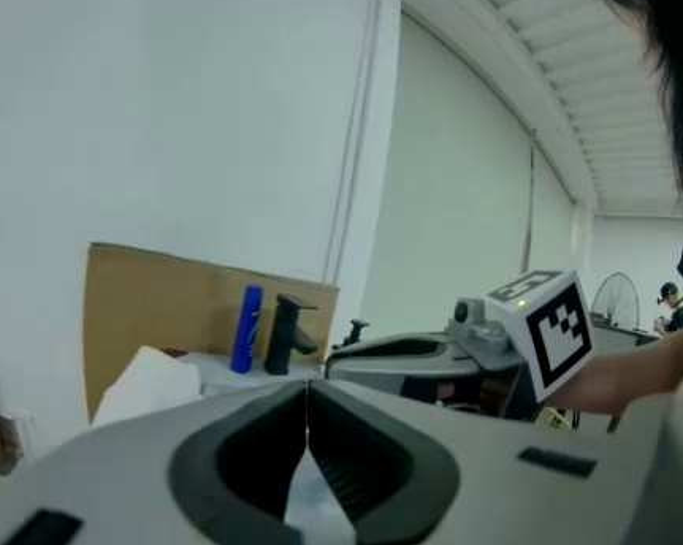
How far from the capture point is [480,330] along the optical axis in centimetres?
16.9

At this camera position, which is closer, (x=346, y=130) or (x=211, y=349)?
(x=211, y=349)

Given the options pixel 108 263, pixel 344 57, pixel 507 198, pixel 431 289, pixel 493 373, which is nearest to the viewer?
pixel 493 373

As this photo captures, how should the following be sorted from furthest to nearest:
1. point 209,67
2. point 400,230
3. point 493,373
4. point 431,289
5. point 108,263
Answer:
1. point 431,289
2. point 400,230
3. point 209,67
4. point 108,263
5. point 493,373

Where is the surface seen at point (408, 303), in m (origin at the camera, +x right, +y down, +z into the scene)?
(0.302, 0.140, 1.080)

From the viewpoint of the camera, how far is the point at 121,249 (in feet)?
1.238

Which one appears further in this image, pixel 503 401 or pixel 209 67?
pixel 209 67

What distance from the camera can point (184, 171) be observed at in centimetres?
44.2

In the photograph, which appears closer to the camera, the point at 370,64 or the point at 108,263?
the point at 108,263

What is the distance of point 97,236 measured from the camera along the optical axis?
358 millimetres

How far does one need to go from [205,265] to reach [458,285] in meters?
1.255

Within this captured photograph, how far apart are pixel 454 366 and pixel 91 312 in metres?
0.649

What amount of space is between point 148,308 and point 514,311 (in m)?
0.594

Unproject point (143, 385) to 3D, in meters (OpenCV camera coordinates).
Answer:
(-0.244, 0.149, 0.224)

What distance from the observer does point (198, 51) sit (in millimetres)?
402

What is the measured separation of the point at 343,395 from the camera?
96 millimetres

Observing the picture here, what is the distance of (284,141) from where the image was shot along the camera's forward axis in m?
0.552

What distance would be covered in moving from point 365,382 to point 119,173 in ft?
2.024

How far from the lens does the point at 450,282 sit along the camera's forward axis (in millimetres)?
1243

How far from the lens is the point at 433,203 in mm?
1100

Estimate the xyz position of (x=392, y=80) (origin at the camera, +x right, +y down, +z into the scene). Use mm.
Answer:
(191, -640, 672)

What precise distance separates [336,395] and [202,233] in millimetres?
515

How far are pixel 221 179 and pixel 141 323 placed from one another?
0.378 meters
